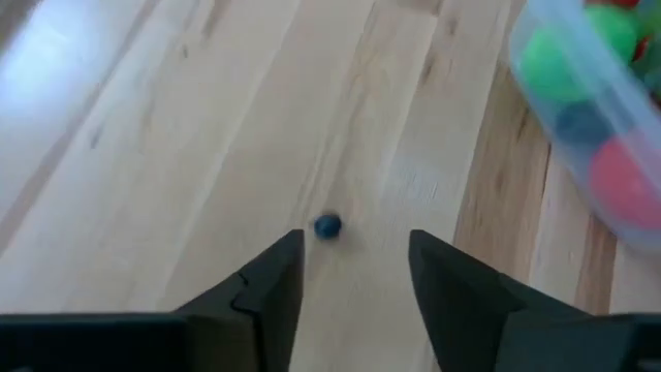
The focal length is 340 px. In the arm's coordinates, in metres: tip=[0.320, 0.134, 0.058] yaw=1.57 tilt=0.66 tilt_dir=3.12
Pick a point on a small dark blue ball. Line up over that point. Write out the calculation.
Small dark blue ball: at (327, 226)
Where the gripper would land: (351, 266)
Offset right in the picture ≈ -0.012 m
Offset up in the picture ≈ 0.019 m
Picture right, in the arm's axes = (cos(yaw), sin(yaw)) = (cos(1.57), sin(1.57)) = (0.001, 1.000)
Picture up, in the arm's axes = (-sin(yaw), cos(yaw)) = (-1.000, 0.001)
Move = offset right × picture right + offset up × picture up = -0.012 × (0.001, 1.000) + 0.019 × (-1.000, 0.001) = (-0.019, -0.012) m
Goal = tip + move = (0.320, 0.134) + (-0.019, -0.012) = (0.301, 0.122) m
Distance to move = √((-0.019)² + (-0.012)²) = 0.022 m
Lined up before the move (within 0.02 m)? 0.022 ≥ 0.02, so no
